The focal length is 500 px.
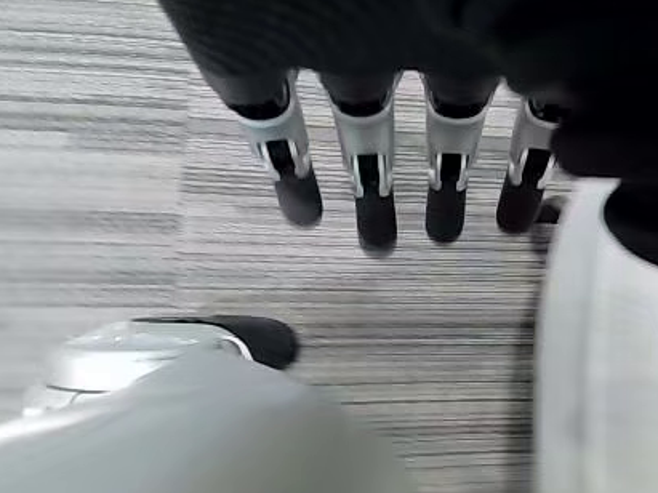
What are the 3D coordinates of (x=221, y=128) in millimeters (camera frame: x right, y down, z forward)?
(-115, -128, 591)

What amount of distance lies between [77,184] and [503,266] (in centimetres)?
46.6

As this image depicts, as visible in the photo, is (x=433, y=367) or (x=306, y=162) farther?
(x=433, y=367)

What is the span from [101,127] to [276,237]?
21.8cm

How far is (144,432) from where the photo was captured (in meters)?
0.200

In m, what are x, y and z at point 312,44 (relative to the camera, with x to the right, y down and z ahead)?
(-0.002, -0.031, 0.080)

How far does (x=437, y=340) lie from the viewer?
20.98 inches

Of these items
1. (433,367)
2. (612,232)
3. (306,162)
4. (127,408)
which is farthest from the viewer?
(433,367)

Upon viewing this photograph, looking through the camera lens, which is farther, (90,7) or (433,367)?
(90,7)

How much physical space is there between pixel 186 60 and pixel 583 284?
1.598ft

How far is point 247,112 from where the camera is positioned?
0.127 m

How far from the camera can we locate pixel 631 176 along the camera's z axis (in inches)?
2.40

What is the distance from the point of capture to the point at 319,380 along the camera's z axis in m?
0.525

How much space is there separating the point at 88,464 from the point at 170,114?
47.6 centimetres

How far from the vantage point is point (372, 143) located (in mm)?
152

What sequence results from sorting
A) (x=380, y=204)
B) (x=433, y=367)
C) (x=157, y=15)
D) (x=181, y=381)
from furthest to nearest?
(x=157, y=15) > (x=433, y=367) > (x=181, y=381) > (x=380, y=204)

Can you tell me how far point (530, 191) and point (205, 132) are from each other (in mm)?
476

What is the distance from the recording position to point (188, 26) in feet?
0.271

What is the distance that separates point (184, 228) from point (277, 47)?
50.5cm

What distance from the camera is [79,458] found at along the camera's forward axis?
18.3cm

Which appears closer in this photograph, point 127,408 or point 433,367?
point 127,408

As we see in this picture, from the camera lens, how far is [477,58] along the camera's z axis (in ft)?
0.267

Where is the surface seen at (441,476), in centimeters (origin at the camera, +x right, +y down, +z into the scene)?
(11.7, 24.2, 49.9)
